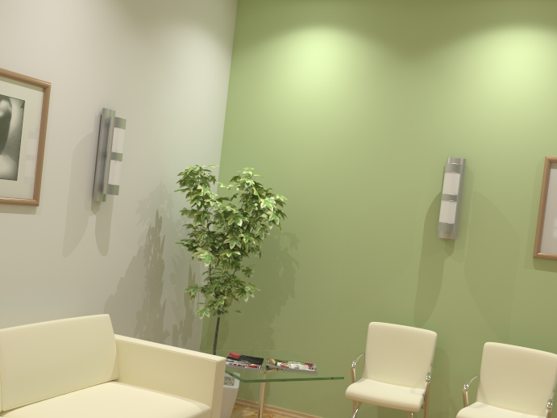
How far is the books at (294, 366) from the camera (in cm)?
462.3
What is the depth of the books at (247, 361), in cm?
456.9
